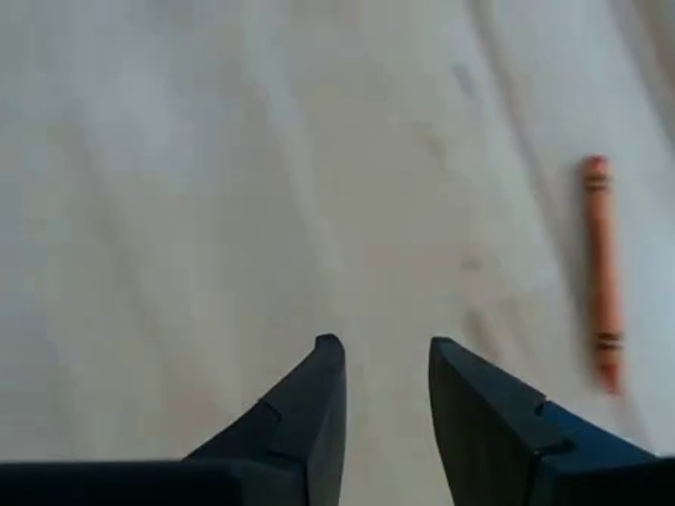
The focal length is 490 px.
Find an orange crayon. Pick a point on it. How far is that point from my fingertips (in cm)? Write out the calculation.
Where the fingertips would meet: pixel (397, 357), depth ≈ 10.9 cm
Orange crayon: pixel (598, 175), depth ≈ 18.9 cm
Forward = object depth - fingertip depth = 18.9 - 10.9 = 8.0 cm
Right of the fingertips ≈ 8.6 cm
Down from the fingertips ≈ -5.6 cm
Straight-line distance = sqrt(forward^2 + right^2 + down^2) = sqrt(8.0^2 + 8.6^2 + (-5.6)^2) = 13.0 cm
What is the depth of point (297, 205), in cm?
17.4
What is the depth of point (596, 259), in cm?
18.6
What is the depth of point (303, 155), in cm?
17.6
